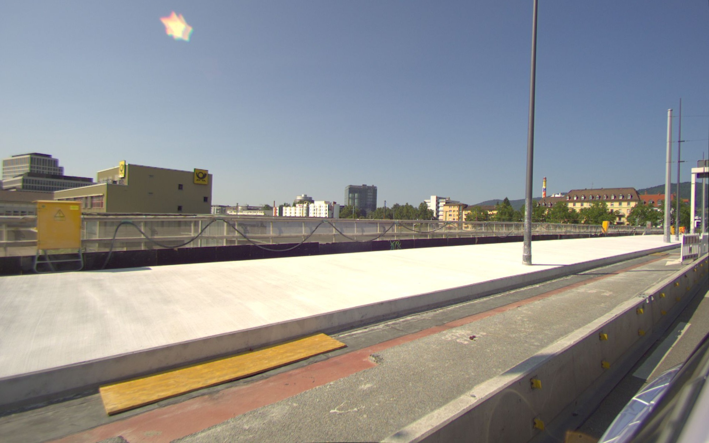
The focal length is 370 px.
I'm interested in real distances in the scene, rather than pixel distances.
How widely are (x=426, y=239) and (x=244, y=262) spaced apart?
9131 mm

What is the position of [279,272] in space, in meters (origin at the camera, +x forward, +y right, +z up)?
(8.09, -1.55, -1.18)

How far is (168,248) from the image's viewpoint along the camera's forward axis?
30.5 ft

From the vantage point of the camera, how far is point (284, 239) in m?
11.5

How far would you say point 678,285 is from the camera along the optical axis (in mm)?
6149

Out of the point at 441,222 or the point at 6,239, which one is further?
the point at 441,222

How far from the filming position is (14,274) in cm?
743

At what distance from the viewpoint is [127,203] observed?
3114 inches

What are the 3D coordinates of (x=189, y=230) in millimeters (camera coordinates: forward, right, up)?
(9646, -4220, -335)

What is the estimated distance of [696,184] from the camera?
41236 mm

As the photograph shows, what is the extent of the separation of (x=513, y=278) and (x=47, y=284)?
30.7 feet

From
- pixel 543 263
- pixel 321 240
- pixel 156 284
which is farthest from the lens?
pixel 321 240

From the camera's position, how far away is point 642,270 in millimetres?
11263

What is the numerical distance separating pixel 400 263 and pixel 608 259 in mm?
9128

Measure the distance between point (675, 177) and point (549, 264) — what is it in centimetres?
2502

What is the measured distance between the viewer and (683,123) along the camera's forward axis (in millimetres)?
31825

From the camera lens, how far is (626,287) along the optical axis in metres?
8.22

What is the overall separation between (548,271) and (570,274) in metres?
1.41

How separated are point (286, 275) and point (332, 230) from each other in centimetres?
518

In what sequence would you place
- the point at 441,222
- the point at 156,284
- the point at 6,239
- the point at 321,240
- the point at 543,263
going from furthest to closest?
the point at 441,222
the point at 321,240
the point at 543,263
the point at 6,239
the point at 156,284

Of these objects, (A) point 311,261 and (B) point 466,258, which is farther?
(B) point 466,258

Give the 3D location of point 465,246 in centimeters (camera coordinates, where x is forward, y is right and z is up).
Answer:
(1603, 506, -121)

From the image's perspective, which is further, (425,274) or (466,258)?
(466,258)
